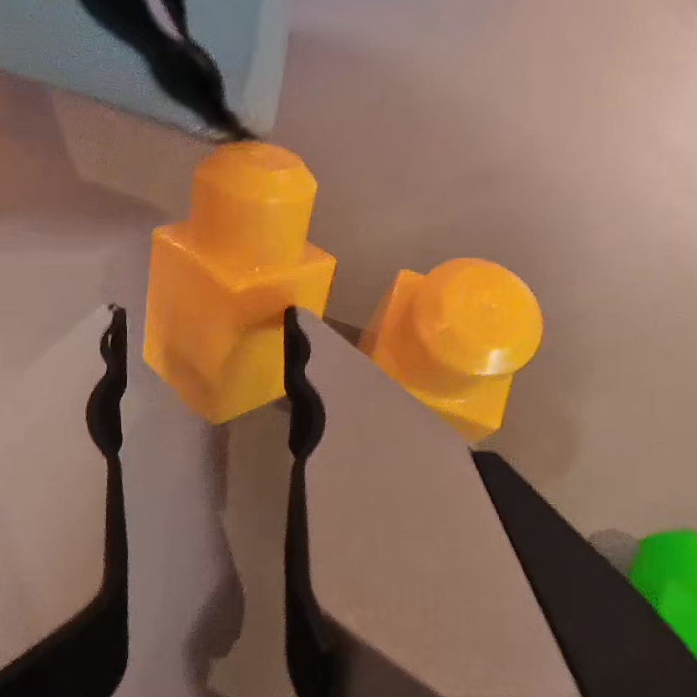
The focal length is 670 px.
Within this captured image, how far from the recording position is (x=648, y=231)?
239 mm

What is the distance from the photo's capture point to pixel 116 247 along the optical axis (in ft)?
0.64

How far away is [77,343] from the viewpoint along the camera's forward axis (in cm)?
11.0

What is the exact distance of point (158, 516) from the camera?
0.17 meters

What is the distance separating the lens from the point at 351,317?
0.666 ft

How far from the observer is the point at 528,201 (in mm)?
234
